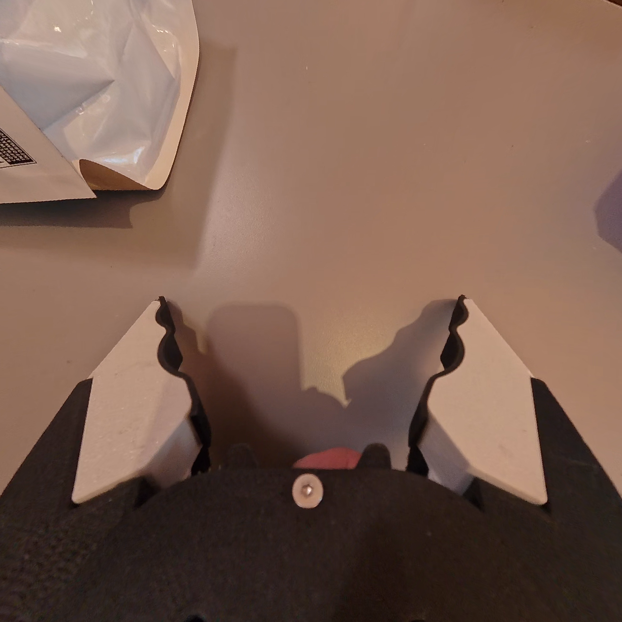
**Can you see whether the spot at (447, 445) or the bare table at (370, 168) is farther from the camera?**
My answer is the bare table at (370, 168).

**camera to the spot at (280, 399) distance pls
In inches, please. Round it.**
Around 5 inches.

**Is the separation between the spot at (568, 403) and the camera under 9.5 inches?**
yep

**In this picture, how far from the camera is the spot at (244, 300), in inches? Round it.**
That's 6 inches.

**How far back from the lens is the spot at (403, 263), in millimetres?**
144 millimetres from the camera.

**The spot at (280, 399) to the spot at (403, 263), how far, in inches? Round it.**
Roughly 4 inches in a straight line.

